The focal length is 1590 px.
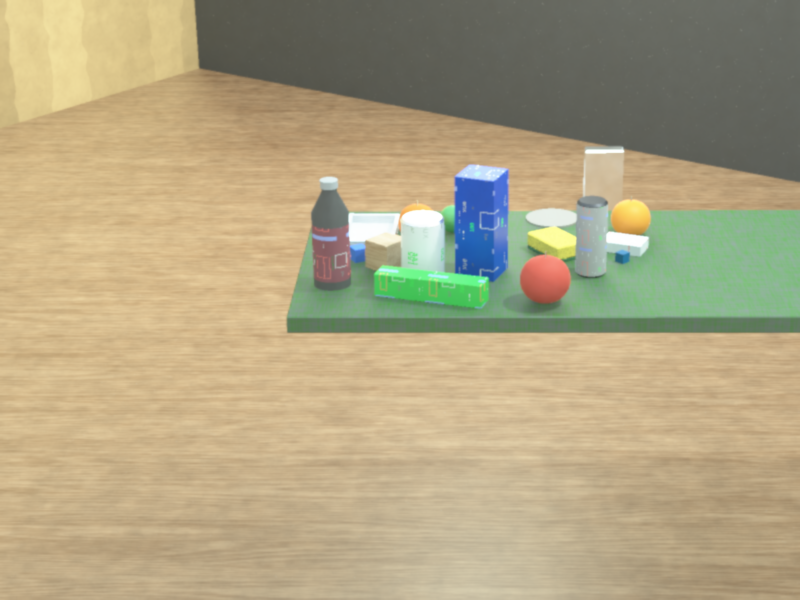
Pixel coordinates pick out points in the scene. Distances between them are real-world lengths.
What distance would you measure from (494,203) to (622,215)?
12.64 inches

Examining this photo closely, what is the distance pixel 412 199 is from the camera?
513.8 centimetres

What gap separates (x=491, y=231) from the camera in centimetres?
268.8

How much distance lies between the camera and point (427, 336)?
162.66 inches

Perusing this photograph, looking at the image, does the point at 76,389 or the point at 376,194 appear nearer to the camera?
the point at 76,389

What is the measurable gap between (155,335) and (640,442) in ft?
4.407

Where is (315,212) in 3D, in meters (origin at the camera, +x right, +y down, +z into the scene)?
(-0.141, -0.146, 2.661)

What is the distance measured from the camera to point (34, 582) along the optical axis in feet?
10.119

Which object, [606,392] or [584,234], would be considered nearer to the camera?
[584,234]

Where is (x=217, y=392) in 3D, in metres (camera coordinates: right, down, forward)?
(-0.441, 0.224, 3.848)

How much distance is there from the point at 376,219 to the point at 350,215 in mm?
49

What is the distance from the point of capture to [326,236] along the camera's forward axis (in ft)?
8.735

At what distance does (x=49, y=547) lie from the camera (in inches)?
126.09

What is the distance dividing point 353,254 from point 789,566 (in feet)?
3.487

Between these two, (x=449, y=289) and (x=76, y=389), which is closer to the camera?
(x=449, y=289)

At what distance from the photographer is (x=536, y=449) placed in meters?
3.548

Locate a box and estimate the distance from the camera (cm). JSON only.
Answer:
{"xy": [481, 221], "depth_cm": 268.9}

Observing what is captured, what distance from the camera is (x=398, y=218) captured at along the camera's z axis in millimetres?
2909

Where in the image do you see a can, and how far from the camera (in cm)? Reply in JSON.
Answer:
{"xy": [423, 241], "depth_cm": 268.4}
